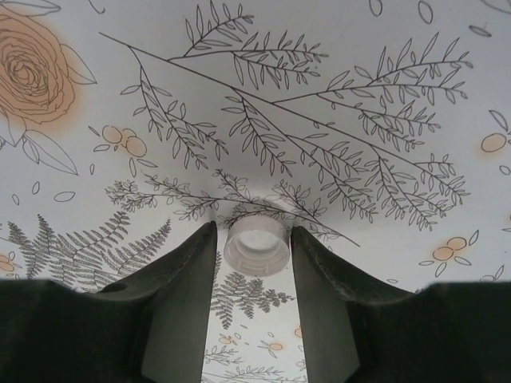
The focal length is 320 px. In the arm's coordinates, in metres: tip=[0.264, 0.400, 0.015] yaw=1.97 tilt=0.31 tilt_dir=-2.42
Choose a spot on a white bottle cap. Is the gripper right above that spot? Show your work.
White bottle cap: at (256, 247)
Where the gripper would land: (253, 230)
Gap right in the picture ~ 0.001 m
Gap up in the picture ~ -0.011 m
Picture right, in the arm's axes = (cos(yaw), sin(yaw)) = (cos(1.97), sin(1.97)) = (-0.389, 0.921)
Picture up, in the arm's axes = (-sin(yaw), cos(yaw)) = (-0.921, -0.389)
Move = gap right * picture right + gap up * picture up = 0.001 * (-0.389, 0.921) + (-0.011) * (-0.921, -0.389) = (0.010, 0.005) m
Target = tip + move = (0.264, 0.400) + (0.010, 0.005) = (0.274, 0.405) m
Distance to move = sqrt(0.010**2 + 0.005**2) = 0.011 m
Lined up (within 0.02 m)? 0.011 < 0.02, so yes
